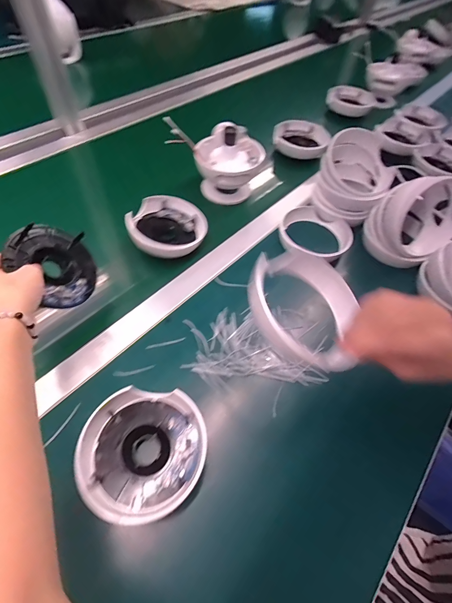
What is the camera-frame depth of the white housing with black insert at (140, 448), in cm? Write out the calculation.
Opposite edges: (132, 385), (132, 526)
Real size across the line of sight: about 13.9 cm
Apparent size = 526 - 385 = 141 px
Focal length: about 300 px
Distance = focal length * real size / apparent size = 300 * 13.9 / 141 = 29.6 cm
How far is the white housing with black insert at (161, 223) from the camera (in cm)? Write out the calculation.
Opposite edges: (125, 226), (208, 226)
Real size across the line of sight: about 12.9 cm
Apparent size = 208 - 125 = 83 px
Distance = focal length * real size / apparent size = 300 * 12.9 / 83 = 46.6 cm
